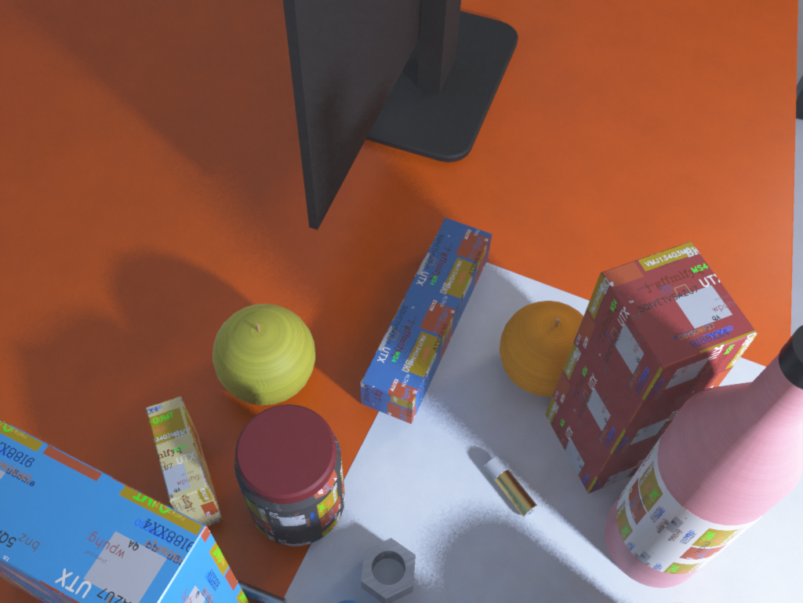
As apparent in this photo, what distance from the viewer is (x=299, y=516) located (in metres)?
0.589

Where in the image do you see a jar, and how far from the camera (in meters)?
(291, 474), 0.571 meters

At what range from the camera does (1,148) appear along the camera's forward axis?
860mm

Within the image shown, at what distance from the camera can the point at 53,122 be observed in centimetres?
88.1

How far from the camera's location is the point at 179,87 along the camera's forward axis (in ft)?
2.993

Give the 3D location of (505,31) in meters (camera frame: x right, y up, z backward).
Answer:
(0.117, 0.304, -0.956)

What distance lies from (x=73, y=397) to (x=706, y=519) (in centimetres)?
50.6

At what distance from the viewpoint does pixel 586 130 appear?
891 mm

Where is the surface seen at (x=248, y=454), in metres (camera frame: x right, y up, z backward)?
(-0.104, -0.104, -0.578)

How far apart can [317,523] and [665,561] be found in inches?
9.71

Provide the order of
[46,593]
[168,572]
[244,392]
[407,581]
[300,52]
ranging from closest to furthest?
[168,572] < [46,593] < [300,52] < [407,581] < [244,392]

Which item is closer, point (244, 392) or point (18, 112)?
point (244, 392)

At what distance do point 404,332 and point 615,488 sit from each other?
21.2 cm

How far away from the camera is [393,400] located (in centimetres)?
68.3

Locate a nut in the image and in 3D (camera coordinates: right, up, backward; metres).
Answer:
[384, 553], at (-0.013, -0.188, -0.634)

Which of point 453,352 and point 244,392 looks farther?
point 453,352

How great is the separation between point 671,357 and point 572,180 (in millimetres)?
385

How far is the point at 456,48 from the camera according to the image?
2.991 feet

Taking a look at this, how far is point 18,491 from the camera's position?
1.507 ft
